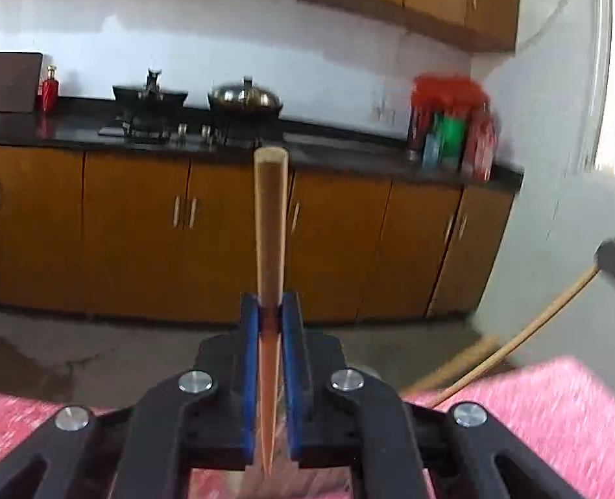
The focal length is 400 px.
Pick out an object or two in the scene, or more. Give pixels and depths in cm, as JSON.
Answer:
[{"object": "dark counter", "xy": [12, 128], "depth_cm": 113.8}, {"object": "bare grey floor", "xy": [12, 355], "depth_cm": 112.2}, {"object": "lidded wok", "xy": [246, 99], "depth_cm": 142.1}, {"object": "gas stove", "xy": [174, 135], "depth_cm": 136.2}]

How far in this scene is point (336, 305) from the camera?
1.722 metres

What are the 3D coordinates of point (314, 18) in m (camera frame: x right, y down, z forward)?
(0.054, -1.117, 1.708)

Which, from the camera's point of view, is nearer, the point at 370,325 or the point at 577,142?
the point at 577,142

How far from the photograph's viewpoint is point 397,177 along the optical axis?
1546 mm

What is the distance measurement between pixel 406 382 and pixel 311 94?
4.585 feet

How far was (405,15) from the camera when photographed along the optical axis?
161.1cm

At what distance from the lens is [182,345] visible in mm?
1481

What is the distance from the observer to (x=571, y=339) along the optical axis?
1.470 meters

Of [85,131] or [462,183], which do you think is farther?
[462,183]

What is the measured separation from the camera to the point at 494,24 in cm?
161.1

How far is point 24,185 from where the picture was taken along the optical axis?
44.14 inches

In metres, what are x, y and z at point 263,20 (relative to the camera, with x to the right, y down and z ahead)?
(-0.189, -1.072, 1.643)

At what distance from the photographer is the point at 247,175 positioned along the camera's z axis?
4.481ft

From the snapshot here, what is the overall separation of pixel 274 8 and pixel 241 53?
28.0 cm

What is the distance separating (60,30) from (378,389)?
199.6cm

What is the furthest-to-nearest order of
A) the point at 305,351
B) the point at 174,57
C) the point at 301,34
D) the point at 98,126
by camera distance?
the point at 301,34
the point at 174,57
the point at 98,126
the point at 305,351

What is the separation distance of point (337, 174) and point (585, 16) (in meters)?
1.415
